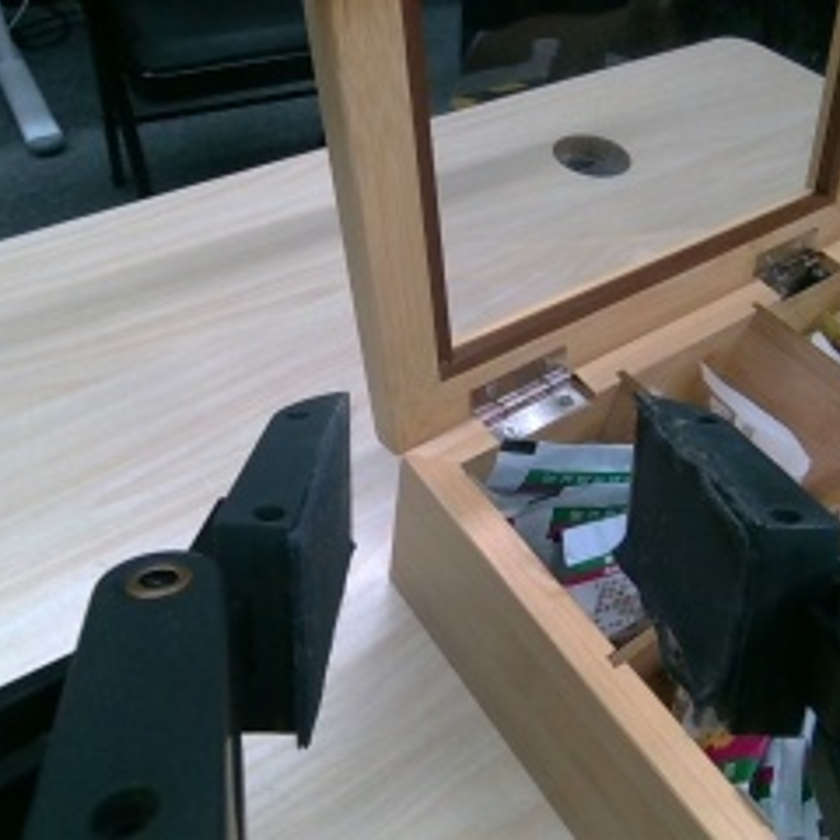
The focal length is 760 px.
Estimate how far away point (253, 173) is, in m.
0.44
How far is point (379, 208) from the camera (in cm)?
18.3
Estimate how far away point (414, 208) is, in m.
0.19
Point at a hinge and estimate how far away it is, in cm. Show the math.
Pixel: (537, 393)
Opposite edges: (514, 372), (540, 425)
Size in the image = sqrt((540 - 514)^2 + (425 - 372)^2) = 59 px
Physical size: about 1.8 cm
Distance = focal length * physical size / size in the image = 760 * 1.8 / 59 = 23.2 cm
